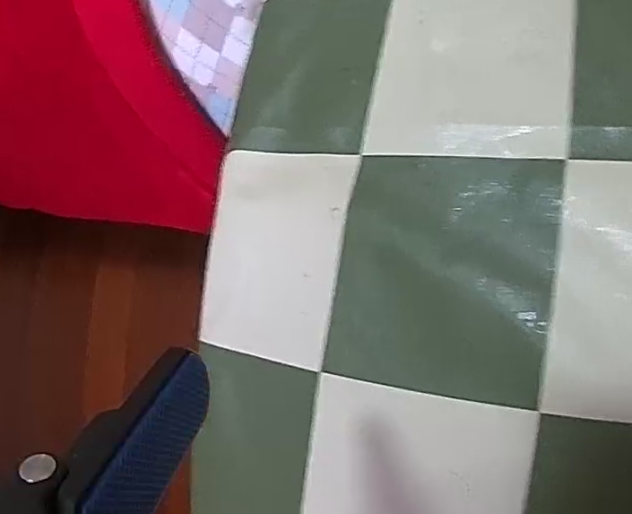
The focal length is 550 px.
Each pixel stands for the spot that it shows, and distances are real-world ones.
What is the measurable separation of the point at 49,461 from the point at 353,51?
186 millimetres

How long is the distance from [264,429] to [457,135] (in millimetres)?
127

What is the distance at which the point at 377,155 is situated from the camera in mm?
195

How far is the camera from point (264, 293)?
0.687 feet

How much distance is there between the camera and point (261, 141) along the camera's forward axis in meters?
0.226

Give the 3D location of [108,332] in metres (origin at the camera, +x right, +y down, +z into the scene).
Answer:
(-0.373, 0.138, 0.925)

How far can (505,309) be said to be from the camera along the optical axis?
0.161 meters

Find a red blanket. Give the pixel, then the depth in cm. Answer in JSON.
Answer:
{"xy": [7, 13], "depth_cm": 33.7}

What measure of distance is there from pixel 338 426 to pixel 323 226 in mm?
72

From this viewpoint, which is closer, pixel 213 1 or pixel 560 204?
pixel 560 204

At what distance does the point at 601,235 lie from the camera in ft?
0.487

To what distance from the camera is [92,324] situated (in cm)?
95.3

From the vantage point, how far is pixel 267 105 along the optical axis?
0.229m

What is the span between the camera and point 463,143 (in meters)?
0.179

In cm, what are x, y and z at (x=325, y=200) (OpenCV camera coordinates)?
(0.4, -2.1, 20.3)

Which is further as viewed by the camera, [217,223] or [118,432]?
[217,223]

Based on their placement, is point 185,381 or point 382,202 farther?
point 382,202

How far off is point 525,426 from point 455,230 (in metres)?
0.067
